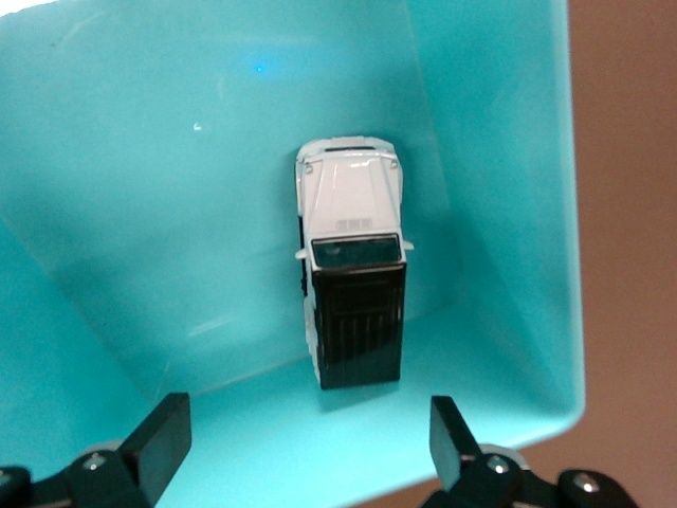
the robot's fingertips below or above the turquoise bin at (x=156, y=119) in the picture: Below.
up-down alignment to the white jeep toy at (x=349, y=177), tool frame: 0.092 meters up.
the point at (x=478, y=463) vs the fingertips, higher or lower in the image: Lower.
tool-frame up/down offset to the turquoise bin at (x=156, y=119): 0.120 meters up.
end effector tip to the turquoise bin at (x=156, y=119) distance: 0.149 meters.
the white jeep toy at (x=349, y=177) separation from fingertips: 0.100 meters.
